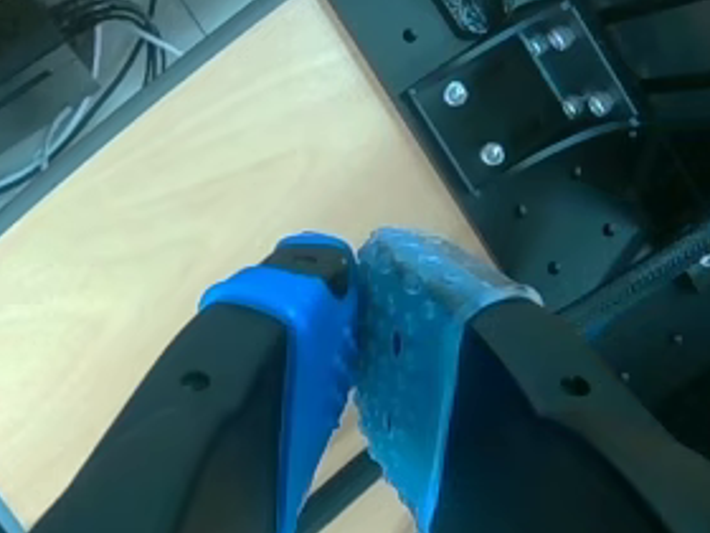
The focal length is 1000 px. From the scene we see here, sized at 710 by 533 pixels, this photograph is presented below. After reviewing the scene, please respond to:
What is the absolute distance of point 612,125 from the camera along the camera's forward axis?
395mm

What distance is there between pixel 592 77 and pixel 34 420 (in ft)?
0.880

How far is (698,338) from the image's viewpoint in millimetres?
461

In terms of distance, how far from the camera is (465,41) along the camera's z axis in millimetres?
426

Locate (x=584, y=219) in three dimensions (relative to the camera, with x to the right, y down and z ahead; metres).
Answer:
(0.099, -0.021, 0.445)

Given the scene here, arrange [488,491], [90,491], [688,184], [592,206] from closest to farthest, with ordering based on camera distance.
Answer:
[90,491] → [488,491] → [688,184] → [592,206]

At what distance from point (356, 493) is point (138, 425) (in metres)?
0.355

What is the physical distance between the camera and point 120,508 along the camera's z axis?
75mm

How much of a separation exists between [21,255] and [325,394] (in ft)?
1.049

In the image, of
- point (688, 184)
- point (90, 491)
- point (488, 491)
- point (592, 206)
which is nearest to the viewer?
point (90, 491)

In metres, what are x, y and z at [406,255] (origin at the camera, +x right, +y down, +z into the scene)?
(0.006, -0.001, 0.125)

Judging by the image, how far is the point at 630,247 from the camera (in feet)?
1.479

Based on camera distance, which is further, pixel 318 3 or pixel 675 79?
pixel 318 3

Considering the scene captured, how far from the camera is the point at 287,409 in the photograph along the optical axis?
109 mm

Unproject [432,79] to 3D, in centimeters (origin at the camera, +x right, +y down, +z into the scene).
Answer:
(3.1, -7.8, 41.8)

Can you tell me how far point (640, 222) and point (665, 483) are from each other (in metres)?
0.383

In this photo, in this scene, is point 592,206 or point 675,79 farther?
point 592,206

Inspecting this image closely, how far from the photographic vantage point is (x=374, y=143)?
432 mm

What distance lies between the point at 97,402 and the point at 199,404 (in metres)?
0.351

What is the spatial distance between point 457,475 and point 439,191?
1.097ft

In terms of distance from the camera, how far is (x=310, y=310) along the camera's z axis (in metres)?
0.110

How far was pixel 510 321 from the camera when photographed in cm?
10.5

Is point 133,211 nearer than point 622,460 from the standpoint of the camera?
No
